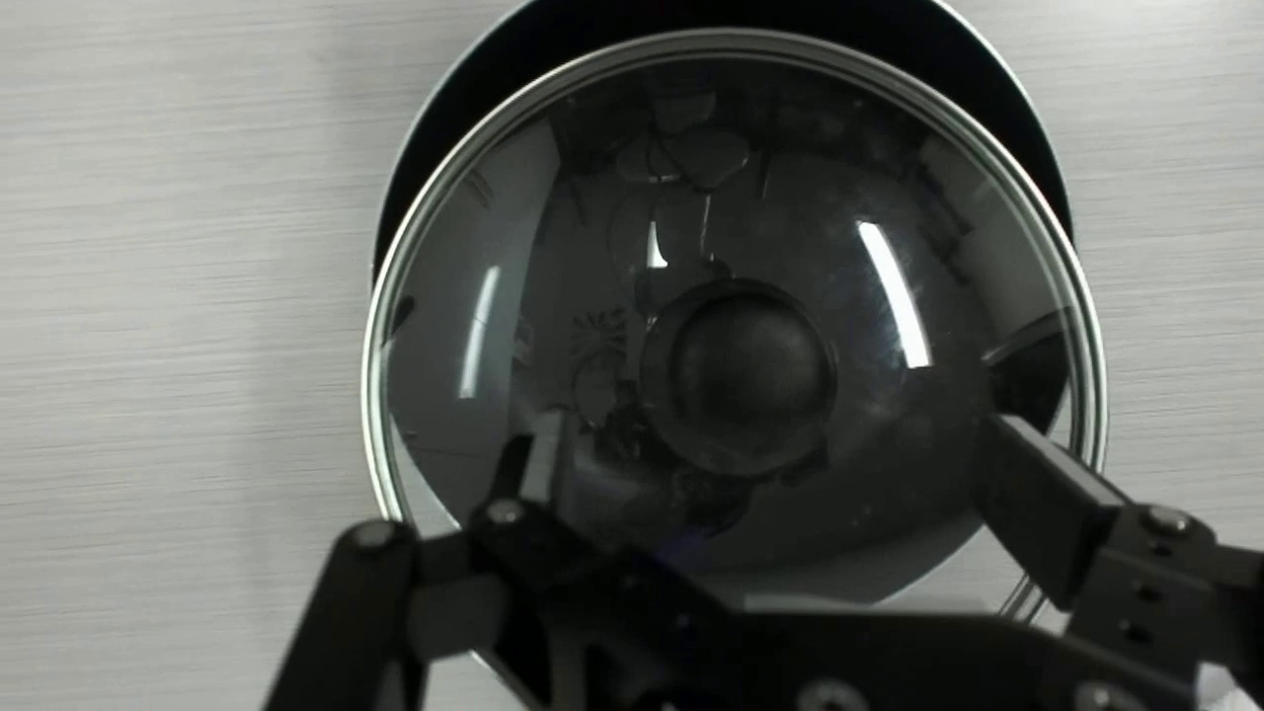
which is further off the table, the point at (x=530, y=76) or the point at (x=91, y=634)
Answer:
point at (x=530, y=76)
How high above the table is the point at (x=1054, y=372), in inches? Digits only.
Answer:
4.5
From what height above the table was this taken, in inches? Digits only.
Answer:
13.9
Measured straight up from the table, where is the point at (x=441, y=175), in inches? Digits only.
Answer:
4.1
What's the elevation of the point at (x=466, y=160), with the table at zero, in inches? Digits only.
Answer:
3.9
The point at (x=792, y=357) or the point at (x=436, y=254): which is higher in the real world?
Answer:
point at (x=792, y=357)
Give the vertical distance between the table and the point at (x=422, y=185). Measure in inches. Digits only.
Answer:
3.9
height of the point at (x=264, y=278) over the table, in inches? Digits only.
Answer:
0.0
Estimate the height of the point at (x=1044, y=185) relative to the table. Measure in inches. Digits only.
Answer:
4.2
